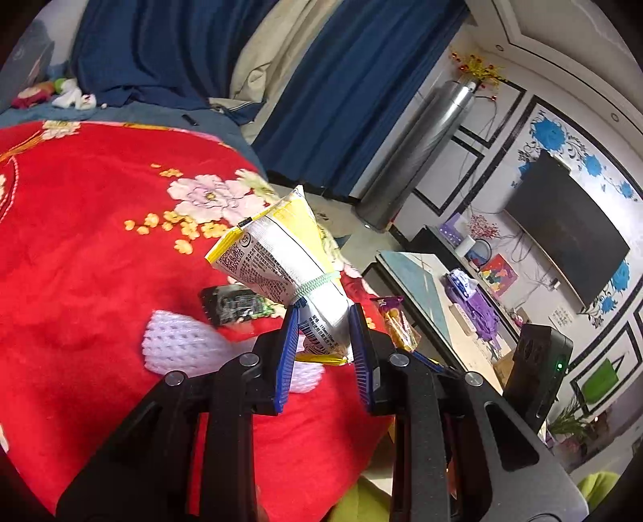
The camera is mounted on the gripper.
Query: Distance from the yellow snack bag at (x=281, y=257) to point (x=378, y=210)?
Result: It's about 2.42 m.
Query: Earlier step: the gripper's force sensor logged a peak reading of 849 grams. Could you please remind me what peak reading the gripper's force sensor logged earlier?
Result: The force sensor logged a peak reading of 849 grams.
Query: Tell me how far into the scene the spot at (x=454, y=257) sits, measured from the camera.
Result: That's 1.77 m.
Query: Taking point (x=308, y=231) as the reference, how far behind it is point (x=487, y=257) in depth?
Result: 1.75 m.
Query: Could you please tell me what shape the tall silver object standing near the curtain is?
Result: It is shaped like a tall cylinder.
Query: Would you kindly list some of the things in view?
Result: In view are a red floral bedspread, blue curtains, a wall-mounted television, a black speaker, a tall silver cylinder and some snack packets.
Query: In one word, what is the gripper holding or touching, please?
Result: Packet
